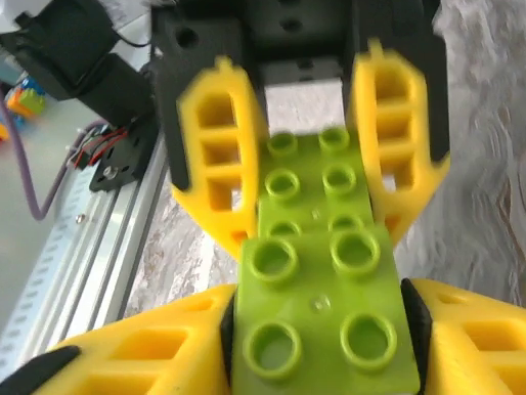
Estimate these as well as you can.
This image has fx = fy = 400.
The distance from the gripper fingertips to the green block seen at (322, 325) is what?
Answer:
about 1.7 cm
